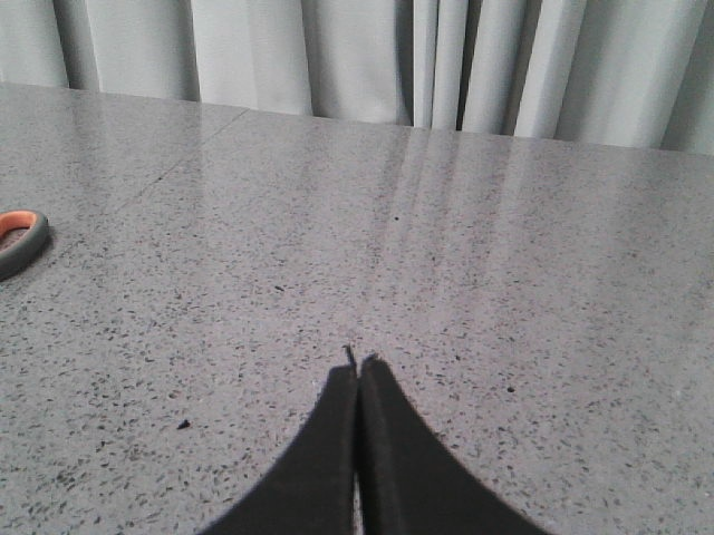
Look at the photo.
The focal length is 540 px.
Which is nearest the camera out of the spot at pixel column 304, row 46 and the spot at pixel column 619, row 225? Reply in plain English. That's the spot at pixel column 619, row 225.
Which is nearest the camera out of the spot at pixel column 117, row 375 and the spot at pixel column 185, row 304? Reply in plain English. That's the spot at pixel column 117, row 375.
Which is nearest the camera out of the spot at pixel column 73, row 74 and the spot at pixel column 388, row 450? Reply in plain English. That's the spot at pixel column 388, row 450.
